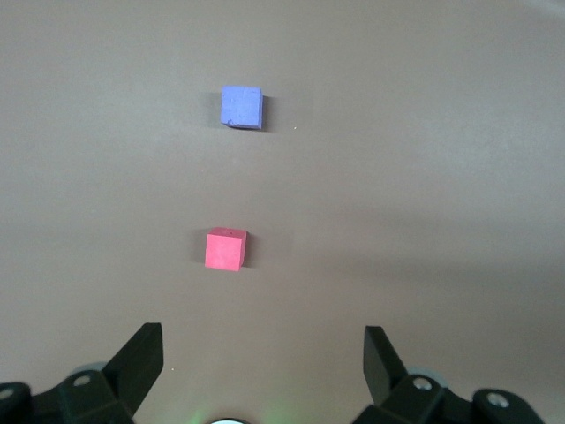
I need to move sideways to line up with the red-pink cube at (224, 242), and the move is 9.4 centimeters to the left.
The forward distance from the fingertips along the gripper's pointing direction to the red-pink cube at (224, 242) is 42.1 centimeters.
